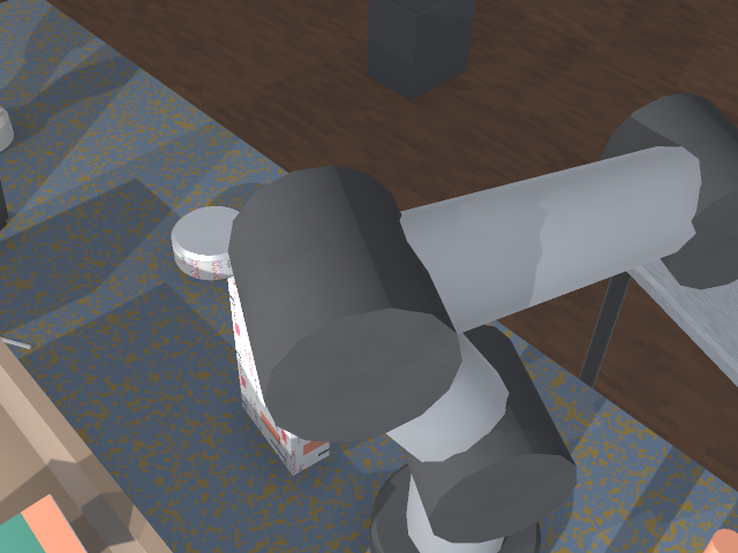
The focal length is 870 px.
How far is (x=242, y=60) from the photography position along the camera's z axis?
2488 mm

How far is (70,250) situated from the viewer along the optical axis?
91.7 centimetres

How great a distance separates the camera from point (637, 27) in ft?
8.827

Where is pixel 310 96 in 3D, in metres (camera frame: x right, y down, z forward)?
(-0.159, -0.493, 2.367)

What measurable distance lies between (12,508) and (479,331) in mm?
408

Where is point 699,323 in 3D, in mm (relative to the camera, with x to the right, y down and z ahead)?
(446, 63, 1178)

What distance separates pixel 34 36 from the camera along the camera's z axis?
4.027 feet

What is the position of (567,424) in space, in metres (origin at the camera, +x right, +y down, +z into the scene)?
(0.178, 0.132, 0.777)

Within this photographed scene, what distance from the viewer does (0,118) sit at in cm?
102.4

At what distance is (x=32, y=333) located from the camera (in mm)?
833

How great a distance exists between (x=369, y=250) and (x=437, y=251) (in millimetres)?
52

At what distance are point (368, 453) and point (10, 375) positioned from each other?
297 millimetres

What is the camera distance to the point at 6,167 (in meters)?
1.014

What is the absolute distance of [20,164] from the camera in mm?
1019

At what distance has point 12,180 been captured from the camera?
0.997m

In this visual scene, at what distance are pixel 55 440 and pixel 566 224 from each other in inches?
15.26
